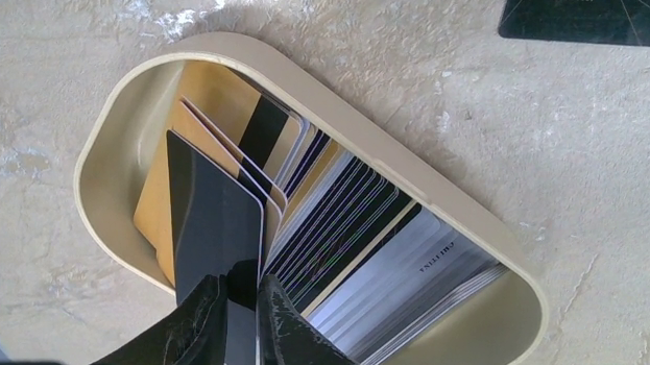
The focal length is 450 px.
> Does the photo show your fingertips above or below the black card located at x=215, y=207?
below
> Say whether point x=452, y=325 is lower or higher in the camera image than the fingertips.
lower
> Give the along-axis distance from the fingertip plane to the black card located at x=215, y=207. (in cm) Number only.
2.4
